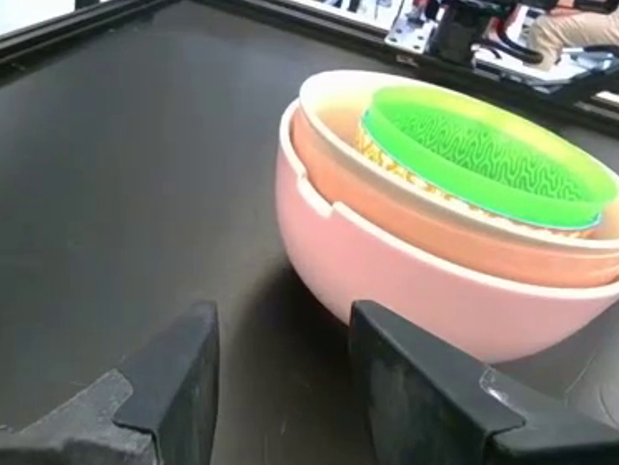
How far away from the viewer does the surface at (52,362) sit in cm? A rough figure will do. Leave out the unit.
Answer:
22
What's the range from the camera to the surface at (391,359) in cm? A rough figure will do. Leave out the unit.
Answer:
9
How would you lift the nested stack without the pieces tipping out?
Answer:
Support it from underneath, keeping it level.
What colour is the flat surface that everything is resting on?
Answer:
The surface is a very dark grey, almost black.
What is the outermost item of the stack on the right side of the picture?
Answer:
It is a pink bowl with a notch in its rim.
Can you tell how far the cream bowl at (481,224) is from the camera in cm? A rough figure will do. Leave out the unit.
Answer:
20
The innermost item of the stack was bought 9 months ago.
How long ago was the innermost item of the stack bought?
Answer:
It was bought 9 months ago.
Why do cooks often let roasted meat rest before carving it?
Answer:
Resting helps the meat keep more of its juices when it is cut.
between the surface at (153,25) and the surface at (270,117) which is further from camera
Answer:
surface at (153,25)
